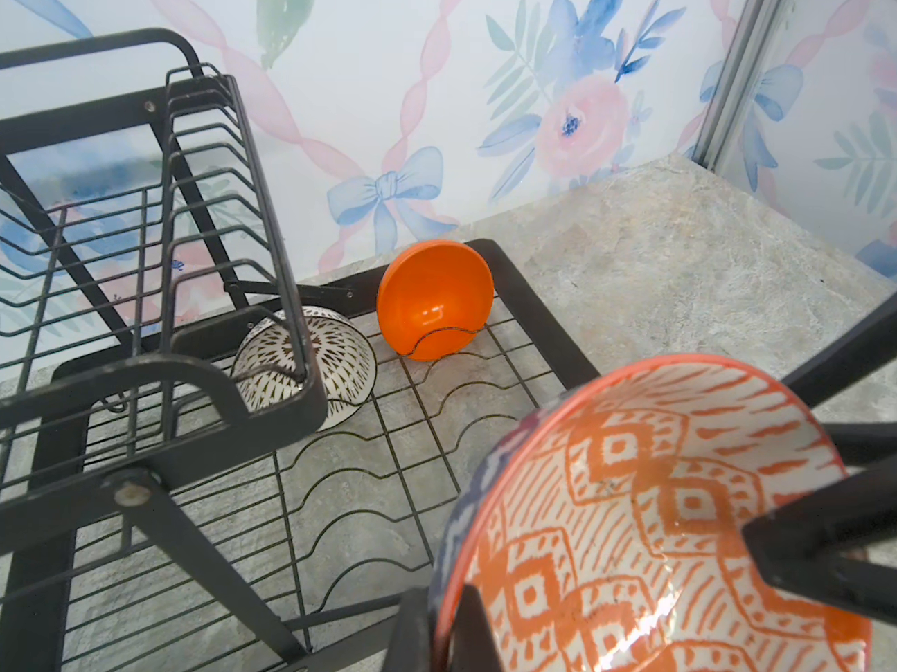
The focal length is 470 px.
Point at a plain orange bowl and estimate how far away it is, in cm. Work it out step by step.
Location: (436, 288)
Endpoints: (435, 240), (435, 358)
Size in pixels = 358 - 240 = 118 px
Actual size ≈ 11.0 cm
Distance from the camera = focal length · actual size / size in pixels = 470 · 11.0 / 118 = 43.8 cm
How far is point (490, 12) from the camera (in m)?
0.47
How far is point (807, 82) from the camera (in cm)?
57.8
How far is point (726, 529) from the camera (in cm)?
13.6
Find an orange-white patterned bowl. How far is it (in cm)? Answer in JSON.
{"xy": [653, 651], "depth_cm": 14.0}
